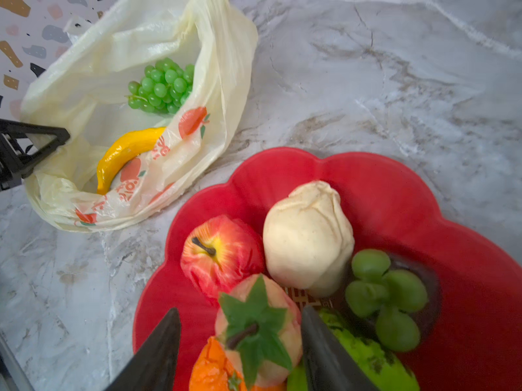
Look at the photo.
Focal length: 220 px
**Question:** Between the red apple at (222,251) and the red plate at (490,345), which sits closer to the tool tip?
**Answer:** the red apple

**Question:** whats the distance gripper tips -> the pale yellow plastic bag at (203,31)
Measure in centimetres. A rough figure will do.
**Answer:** 25 cm

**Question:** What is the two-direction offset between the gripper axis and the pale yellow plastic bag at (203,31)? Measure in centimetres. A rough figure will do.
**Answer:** left 4 cm, up 13 cm

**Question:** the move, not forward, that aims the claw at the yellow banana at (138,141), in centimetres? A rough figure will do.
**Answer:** left 16 cm, up 1 cm

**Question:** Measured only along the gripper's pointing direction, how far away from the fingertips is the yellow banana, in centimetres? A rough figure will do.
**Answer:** 27 cm

